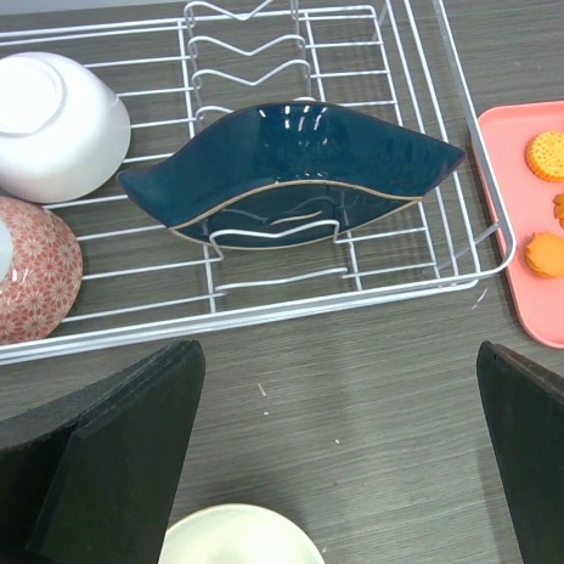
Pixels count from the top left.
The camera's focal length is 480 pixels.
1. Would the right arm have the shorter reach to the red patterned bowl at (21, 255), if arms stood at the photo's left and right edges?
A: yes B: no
B
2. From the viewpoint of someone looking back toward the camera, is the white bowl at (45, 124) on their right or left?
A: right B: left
A
